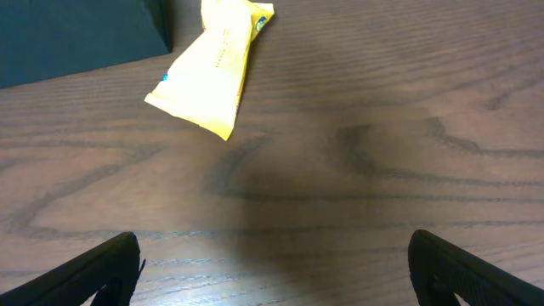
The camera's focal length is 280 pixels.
Based on the wrist camera, what up or down move of the end effector aligns it with the yellow plastic sweet packet in inches? Format: JSON Use signs: + is up.
=> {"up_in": 1}
How big is the sideways gap from the hand to the yellow plastic sweet packet, and which way in inches? Format: JSON Use signs: + is right.
=> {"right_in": -2}
How much distance separates the camera from the yellow plastic sweet packet in inches? Format: JSON
=> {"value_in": 8}
